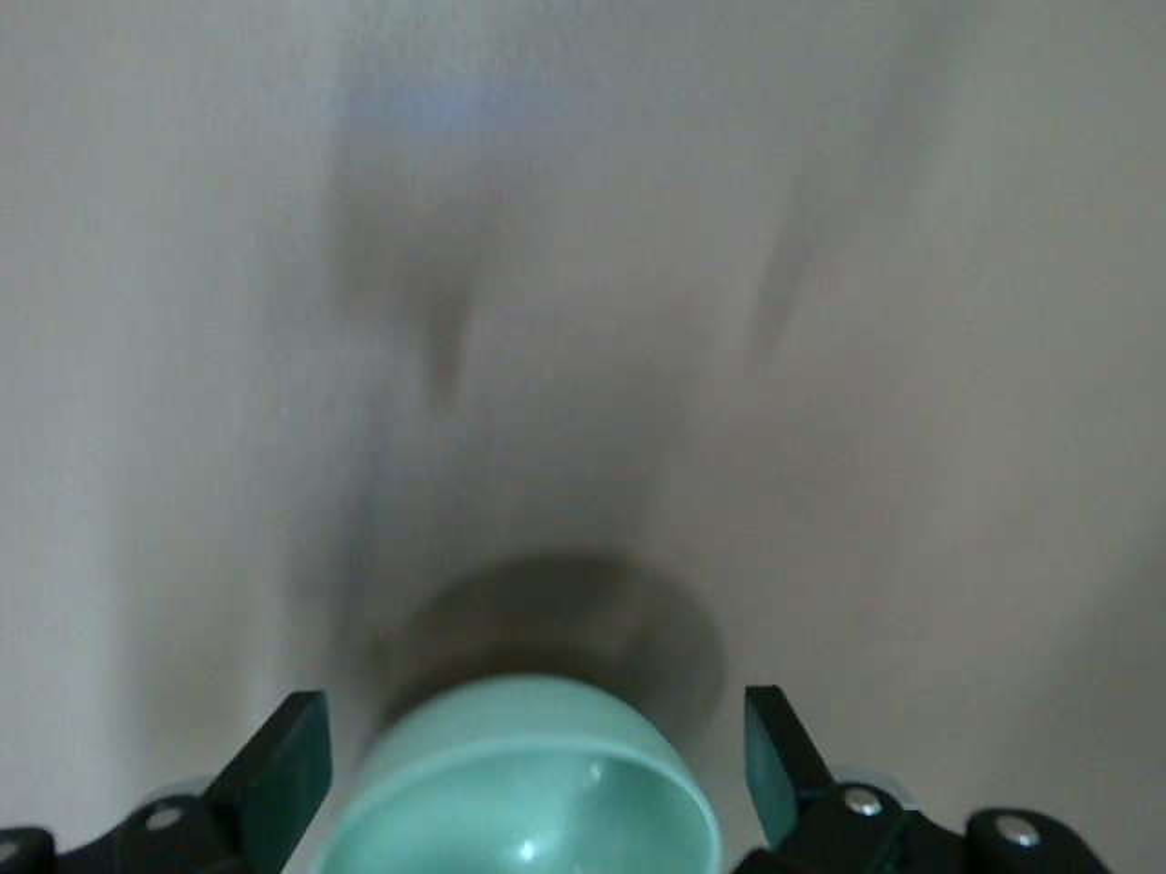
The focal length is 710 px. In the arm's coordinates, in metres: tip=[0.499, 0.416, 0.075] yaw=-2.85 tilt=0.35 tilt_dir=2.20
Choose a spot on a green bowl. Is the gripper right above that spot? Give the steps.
Green bowl: pixel (527, 791)
Spot straight below the gripper: (524, 523)
Offset right in the picture: about -0.005 m
Offset up in the picture: about -0.103 m
Picture right, in the arm's axes = (cos(yaw), sin(yaw)) = (cos(-2.85), sin(-2.85)) = (-0.958, -0.287)
Picture up, in the arm's axes = (-sin(yaw), cos(yaw)) = (0.287, -0.958)
Move = offset right * picture right + offset up * picture up = -0.005 * (-0.958, -0.287) + (-0.103) * (0.287, -0.958) = (-0.025, 0.100) m
New position = tip + move = (0.499, 0.416) + (-0.025, 0.100) = (0.474, 0.516) m
Length of the move = sqrt((-0.025)^2 + 0.100^2) = 0.103 m
Lined up (within 0.02 m)? 0.103 >= 0.02, so no
